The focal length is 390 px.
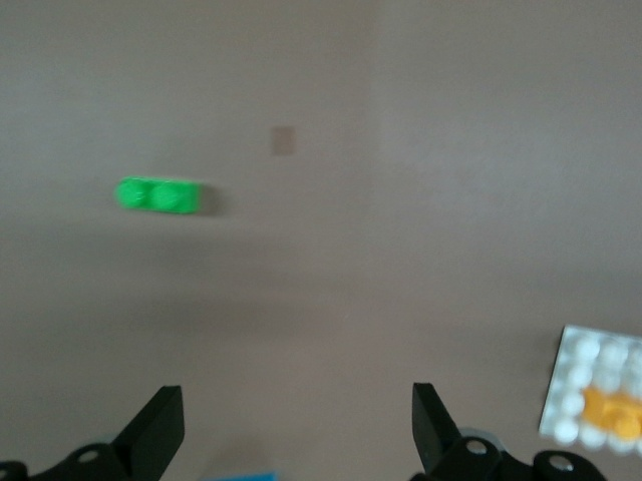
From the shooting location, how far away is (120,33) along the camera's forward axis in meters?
0.394

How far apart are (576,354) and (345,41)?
1.386 ft

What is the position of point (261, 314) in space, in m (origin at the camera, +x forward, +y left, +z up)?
(0.429, 0.069, -0.076)

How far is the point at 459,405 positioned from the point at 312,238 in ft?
0.835

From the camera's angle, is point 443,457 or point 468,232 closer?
point 443,457

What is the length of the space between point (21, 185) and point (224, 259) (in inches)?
9.00

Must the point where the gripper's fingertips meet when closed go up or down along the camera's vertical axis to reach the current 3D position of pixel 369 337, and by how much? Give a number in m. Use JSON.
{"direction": "down", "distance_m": 0.041}

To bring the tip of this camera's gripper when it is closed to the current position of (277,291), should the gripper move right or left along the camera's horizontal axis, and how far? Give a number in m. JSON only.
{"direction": "left", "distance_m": 0.041}

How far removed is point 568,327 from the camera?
1.417 feet

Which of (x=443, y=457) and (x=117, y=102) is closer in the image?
(x=443, y=457)

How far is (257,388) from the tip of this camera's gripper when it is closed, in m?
0.299

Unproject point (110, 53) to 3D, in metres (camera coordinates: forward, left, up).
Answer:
(0.397, 0.220, 0.197)

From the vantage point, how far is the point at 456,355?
0.435 metres

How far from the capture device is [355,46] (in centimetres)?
39.7

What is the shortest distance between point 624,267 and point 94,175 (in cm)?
58.4

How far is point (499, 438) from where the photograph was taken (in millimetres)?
448

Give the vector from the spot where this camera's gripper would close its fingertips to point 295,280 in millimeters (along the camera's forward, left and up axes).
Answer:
(260, 21, 24)

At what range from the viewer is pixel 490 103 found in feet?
1.326

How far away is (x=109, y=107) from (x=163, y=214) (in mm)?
123

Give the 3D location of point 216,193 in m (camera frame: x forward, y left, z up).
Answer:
(0.414, 0.115, 0.054)

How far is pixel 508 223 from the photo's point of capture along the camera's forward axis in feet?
1.374

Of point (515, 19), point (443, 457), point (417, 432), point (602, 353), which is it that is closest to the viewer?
point (443, 457)

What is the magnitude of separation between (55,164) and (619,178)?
602mm

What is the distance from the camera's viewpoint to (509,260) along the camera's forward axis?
0.423m

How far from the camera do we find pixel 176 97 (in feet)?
1.319

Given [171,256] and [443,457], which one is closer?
[443,457]

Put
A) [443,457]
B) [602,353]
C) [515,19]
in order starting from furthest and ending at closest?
[602,353] > [515,19] > [443,457]
